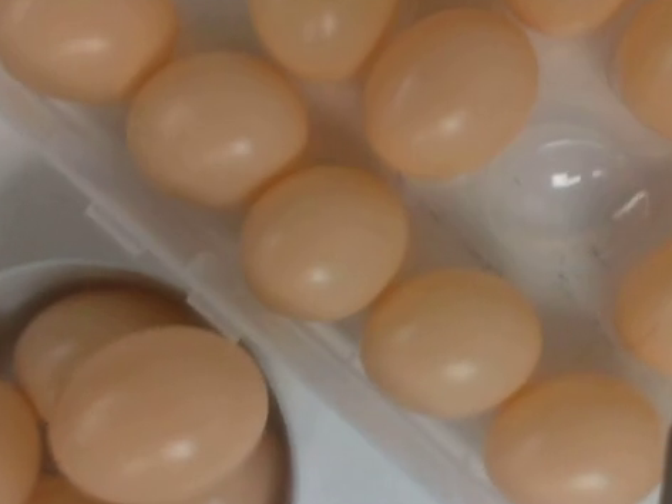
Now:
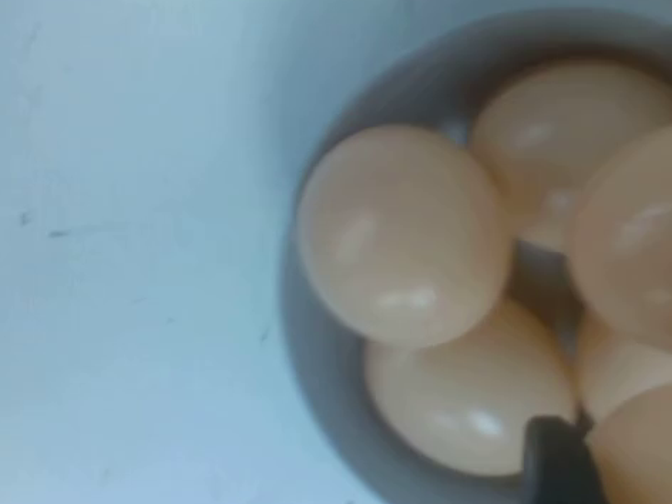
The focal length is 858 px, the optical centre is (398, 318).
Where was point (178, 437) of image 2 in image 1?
out of view
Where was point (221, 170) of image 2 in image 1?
out of view
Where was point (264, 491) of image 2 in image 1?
out of view
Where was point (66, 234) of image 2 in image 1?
out of view
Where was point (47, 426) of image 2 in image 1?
out of view
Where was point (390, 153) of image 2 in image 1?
out of view
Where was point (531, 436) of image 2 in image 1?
on the gripper
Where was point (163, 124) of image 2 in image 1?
out of view
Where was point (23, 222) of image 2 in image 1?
out of view
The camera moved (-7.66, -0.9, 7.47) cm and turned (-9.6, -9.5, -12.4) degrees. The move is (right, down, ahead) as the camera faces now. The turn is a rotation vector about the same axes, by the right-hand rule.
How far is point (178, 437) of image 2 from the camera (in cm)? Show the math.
In image 1: out of view, so can't triangulate
Estimated depth ≈ 26.0 cm
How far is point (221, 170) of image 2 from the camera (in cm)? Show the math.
In image 1: out of view, so can't triangulate
Estimated depth ≈ 24.2 cm
